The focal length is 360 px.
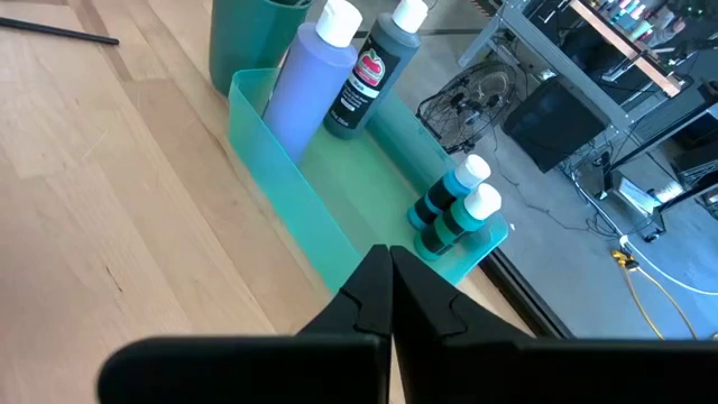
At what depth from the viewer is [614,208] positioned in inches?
108.60

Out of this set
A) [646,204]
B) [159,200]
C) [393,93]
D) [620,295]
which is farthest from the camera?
[646,204]

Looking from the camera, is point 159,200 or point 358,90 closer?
point 159,200

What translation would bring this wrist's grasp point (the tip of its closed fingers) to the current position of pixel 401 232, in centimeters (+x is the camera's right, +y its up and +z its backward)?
(3.7, -1.7, -28.3)

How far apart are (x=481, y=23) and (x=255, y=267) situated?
14.272ft

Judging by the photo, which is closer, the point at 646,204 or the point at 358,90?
the point at 358,90

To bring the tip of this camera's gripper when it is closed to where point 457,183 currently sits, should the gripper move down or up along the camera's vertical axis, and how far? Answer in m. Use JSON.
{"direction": "up", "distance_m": 0.034}

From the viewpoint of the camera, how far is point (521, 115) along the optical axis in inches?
101.63

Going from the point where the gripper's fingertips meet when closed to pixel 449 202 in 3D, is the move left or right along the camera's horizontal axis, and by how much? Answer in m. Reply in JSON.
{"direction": "right", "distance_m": 0.081}

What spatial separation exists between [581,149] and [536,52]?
0.793 meters

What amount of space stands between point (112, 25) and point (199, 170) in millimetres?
192

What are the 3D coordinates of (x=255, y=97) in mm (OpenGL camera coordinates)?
(-93, 94, -333)

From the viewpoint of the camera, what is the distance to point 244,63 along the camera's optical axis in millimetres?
343

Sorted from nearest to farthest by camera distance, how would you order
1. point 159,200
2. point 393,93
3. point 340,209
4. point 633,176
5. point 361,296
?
1. point 361,296
2. point 159,200
3. point 340,209
4. point 393,93
5. point 633,176

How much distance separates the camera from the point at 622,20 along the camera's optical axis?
2566 mm

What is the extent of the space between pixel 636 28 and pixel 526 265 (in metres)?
2.063

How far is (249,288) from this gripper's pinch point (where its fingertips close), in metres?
0.202

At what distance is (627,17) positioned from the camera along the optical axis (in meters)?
2.556

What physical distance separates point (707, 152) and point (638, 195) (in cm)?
85.0

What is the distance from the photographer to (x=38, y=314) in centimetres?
21.3

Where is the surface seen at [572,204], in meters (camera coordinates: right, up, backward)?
(1.493, -0.035, -2.504)

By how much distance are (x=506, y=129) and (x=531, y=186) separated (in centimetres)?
53.1

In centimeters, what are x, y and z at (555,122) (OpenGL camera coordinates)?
(135.0, 52.2, -245.7)

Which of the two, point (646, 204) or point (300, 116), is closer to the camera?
point (300, 116)

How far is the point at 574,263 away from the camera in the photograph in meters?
2.101

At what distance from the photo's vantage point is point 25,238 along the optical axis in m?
0.231

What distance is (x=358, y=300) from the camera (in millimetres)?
71
